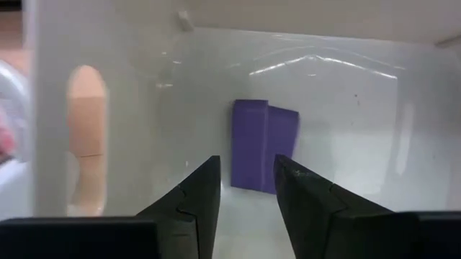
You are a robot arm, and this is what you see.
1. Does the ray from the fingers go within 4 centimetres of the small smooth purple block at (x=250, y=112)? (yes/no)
yes
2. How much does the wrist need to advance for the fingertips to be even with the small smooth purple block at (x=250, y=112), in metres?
Roughly 0.022 metres ahead of the tips.
